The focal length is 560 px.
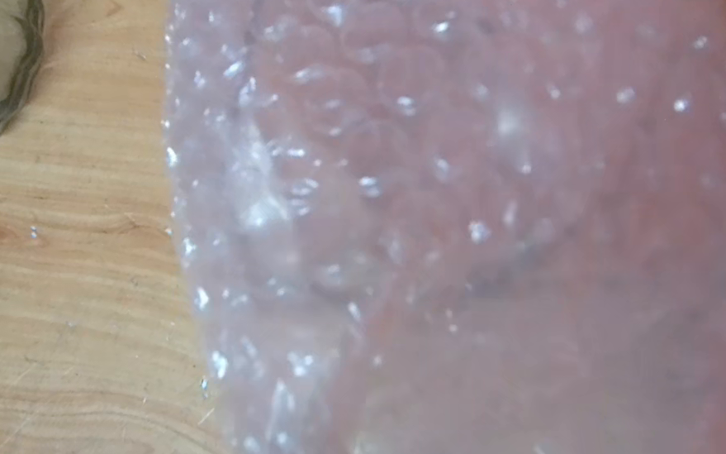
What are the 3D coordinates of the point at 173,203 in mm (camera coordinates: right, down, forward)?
(-70, -9, 196)

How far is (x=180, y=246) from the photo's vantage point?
19.1 cm

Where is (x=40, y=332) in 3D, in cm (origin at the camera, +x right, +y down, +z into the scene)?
(-12.5, 3.7, 20.4)

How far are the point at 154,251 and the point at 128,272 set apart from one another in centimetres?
1.3

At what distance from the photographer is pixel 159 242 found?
0.200m

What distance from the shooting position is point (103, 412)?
7.81 inches

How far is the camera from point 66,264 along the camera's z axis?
20.5 cm

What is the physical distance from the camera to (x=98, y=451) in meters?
0.197

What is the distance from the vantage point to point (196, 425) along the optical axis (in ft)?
0.634

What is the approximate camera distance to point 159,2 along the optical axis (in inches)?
8.15

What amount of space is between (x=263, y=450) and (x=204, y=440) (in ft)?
0.145

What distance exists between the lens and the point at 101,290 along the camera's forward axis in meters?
0.202

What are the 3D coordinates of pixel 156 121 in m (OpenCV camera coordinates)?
(-0.080, -0.038, 0.204)

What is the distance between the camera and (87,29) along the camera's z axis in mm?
211
